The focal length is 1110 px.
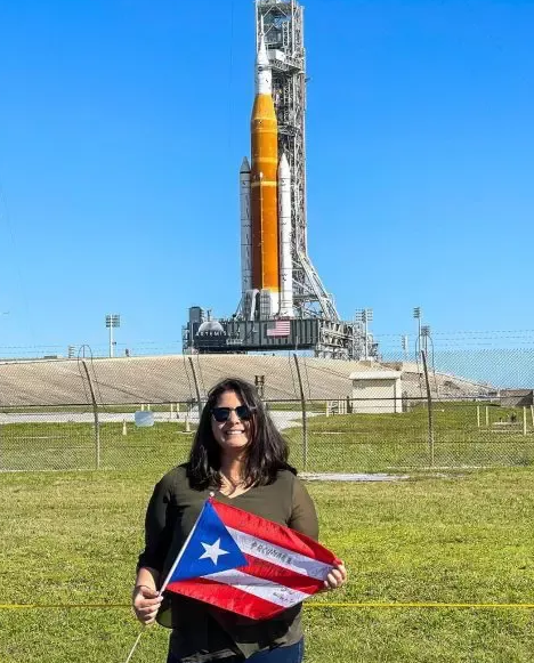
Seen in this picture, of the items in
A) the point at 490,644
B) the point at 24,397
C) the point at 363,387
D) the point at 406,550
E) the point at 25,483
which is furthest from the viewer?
the point at 24,397

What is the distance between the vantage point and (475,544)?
11334 mm

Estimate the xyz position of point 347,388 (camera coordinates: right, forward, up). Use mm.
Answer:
(5062, 69811, -3593)

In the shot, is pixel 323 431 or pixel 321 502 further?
pixel 323 431

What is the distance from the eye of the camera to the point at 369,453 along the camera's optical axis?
970 inches

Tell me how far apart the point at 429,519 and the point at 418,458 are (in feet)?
32.9

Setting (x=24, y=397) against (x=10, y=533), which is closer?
(x=10, y=533)

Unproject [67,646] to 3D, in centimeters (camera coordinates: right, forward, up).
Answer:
(-135, 753, -214)

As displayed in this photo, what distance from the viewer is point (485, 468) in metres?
20.1

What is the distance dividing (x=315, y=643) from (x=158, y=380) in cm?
6589

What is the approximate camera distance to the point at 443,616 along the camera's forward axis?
812cm

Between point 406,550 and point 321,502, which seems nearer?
point 406,550

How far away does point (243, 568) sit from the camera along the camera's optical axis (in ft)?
14.8

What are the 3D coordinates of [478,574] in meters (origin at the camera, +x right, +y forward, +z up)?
(1.84, 9.65, -2.11)

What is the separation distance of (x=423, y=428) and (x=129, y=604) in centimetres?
2476

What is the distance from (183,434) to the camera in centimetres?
3121

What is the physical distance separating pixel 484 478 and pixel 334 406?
33470 millimetres

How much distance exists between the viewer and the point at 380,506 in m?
14.8

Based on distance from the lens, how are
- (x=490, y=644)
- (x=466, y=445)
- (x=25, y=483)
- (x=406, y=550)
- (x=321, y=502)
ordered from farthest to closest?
1. (x=466, y=445)
2. (x=25, y=483)
3. (x=321, y=502)
4. (x=406, y=550)
5. (x=490, y=644)

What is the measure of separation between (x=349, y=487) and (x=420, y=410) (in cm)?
3300

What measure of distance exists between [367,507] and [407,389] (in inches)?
1934

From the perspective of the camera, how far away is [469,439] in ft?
93.3

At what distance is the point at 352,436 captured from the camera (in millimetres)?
30231
